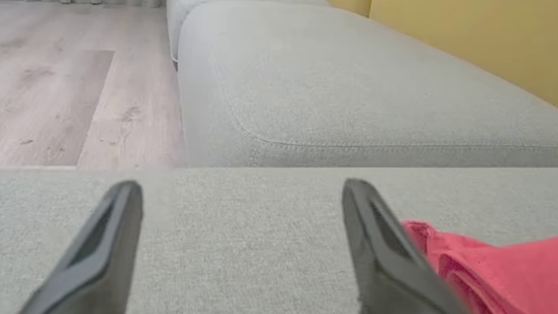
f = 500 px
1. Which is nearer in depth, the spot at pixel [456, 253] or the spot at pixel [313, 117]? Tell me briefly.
The spot at pixel [456, 253] is in front.
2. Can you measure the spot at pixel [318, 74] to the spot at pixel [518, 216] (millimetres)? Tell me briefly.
roughly 436 mm
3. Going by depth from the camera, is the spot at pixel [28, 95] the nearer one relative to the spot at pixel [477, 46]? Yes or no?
no
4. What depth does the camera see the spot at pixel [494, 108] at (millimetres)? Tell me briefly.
The depth is 726 mm.
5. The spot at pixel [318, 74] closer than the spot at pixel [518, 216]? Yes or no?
no
